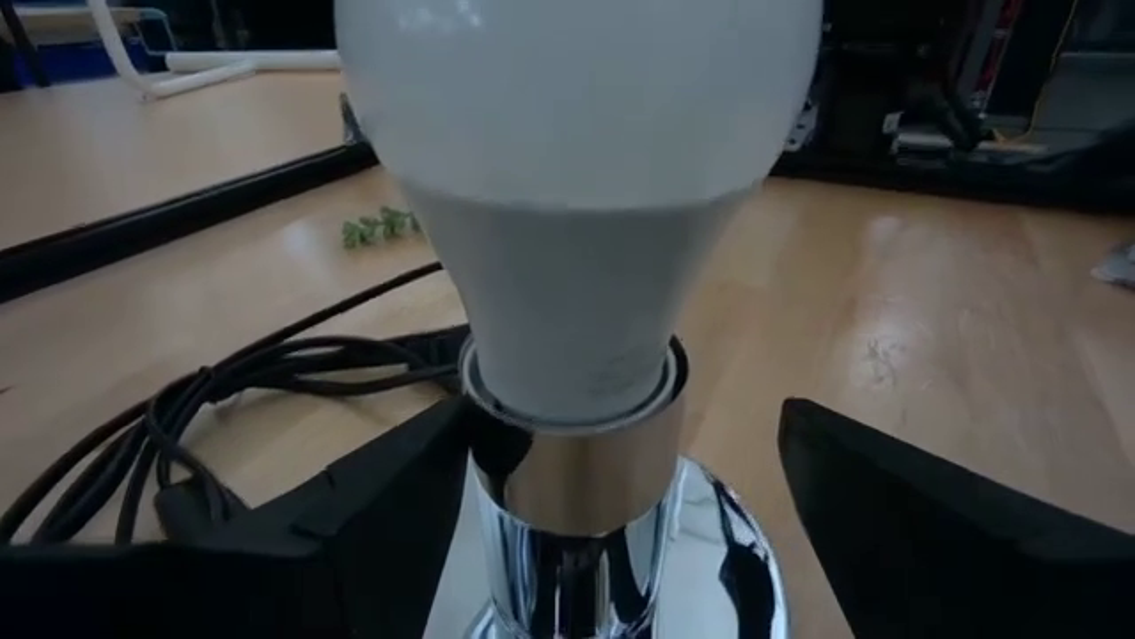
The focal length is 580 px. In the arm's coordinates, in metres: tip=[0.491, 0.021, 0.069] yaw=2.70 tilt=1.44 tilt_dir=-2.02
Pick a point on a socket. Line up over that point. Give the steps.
Socket: at (577, 497)
Spot straight below the gripper: below the picture
Offset right in the picture ≈ -0.010 m
Offset up in the picture ≈ -0.017 m (measured in the arm's xy plane; from this camera angle, the point appears above the landing spot)
Picture right, in the arm's axes = (cos(yaw), sin(yaw)) = (cos(2.70), sin(2.70)) = (-0.904, 0.427)
Picture up, in the arm's axes = (-sin(yaw), cos(yaw)) = (-0.427, -0.904)
Move = offset right · picture right + offset up · picture up = -0.010 · (-0.904, 0.427) + (-0.017) · (-0.427, -0.904) = (0.016, 0.011) m
Target = tip + move = (0.491, 0.021) + (0.016, 0.011) = (0.507, 0.032) m
Length of the move = √(0.016² + 0.011²) = 0.019 m
Already lined up (within 0.02 m)? 0.019 < 0.02, so yes
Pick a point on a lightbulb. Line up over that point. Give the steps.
Lightbulb: at (577, 196)
Spot straight below the gripper: below the picture
Offset right in the picture ≈ -0.011 m
Offset up in the picture ≈ -0.031 m (measured in the arm's xy plane; from this camera angle, the point appears above the landing spot)
Picture right, in the arm's axes = (cos(yaw), sin(yaw)) = (cos(2.70), sin(2.70)) = (-0.904, 0.427)
Picture up, in the arm's axes = (-sin(yaw), cos(yaw)) = (-0.427, -0.904)
Move = offset right · picture right + offset up · picture up = -0.011 · (-0.904, 0.427) + (-0.031) · (-0.427, -0.904) = (0.023, 0.023) m
Target = tip + move = (0.491, 0.021) + (0.023, 0.023) = (0.514, 0.044) m
Length of the move = √(0.023² + 0.023²) = 0.033 m
Already lined up (within 0.02 m)? 0.033 ≥ 0.02, so no
